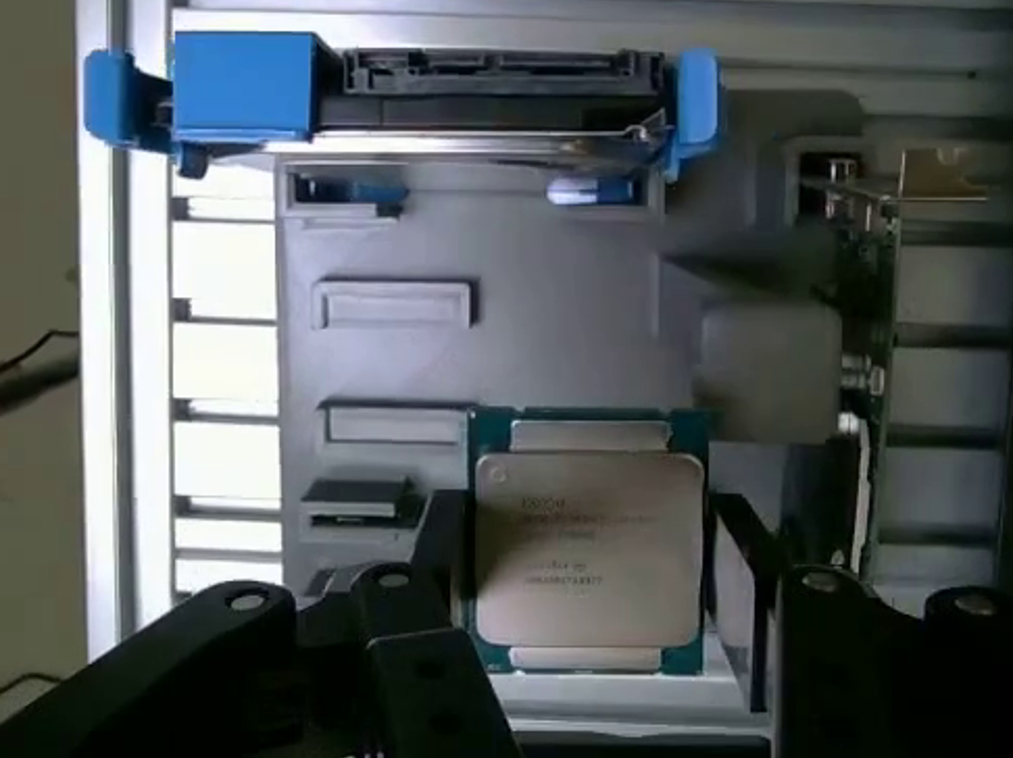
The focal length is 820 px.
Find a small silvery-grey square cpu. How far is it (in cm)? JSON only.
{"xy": [588, 536], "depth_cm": 13.9}
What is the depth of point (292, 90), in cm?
14.8
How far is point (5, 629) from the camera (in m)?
1.225
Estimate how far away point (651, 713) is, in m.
0.322
